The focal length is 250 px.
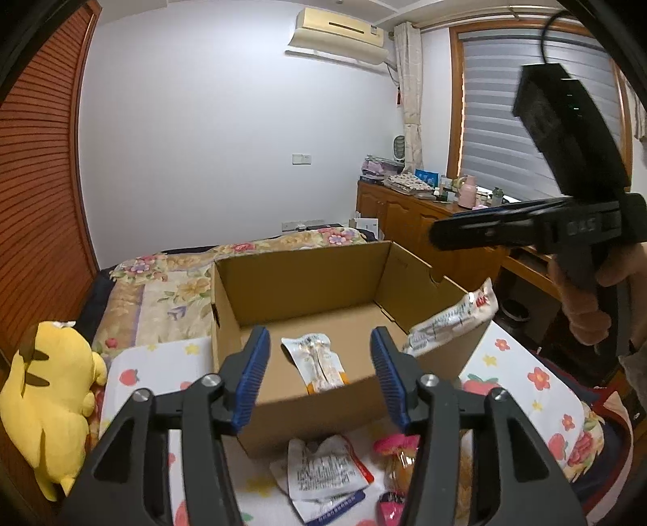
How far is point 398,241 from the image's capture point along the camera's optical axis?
1985mm

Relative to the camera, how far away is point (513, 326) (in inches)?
49.21

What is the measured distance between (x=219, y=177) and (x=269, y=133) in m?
0.542

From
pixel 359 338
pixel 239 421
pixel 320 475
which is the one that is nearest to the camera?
pixel 239 421

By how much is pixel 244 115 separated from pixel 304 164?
68.9cm

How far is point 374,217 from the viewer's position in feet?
7.316

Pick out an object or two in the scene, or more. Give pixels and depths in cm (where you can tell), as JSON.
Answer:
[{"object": "white snack packet", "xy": [449, 319], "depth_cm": 27.0}, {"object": "open cardboard box", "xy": [307, 400], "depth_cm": 16.1}, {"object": "yellow plush toy", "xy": [44, 389]}]

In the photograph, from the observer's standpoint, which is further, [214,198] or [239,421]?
[214,198]

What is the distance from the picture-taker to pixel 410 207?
1.773m

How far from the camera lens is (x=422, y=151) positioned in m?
1.975

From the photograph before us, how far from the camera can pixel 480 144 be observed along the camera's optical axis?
1.486 metres

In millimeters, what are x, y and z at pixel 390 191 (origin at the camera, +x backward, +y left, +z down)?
(-1944, -572, -639)

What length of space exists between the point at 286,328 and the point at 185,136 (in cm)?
184.0

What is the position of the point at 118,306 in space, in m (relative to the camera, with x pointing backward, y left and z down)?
(-0.676, 0.743, 0.139)

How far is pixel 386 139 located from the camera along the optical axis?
2238 millimetres

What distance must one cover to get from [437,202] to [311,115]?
1268 mm

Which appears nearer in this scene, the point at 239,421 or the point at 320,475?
the point at 239,421

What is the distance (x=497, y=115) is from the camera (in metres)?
1.248
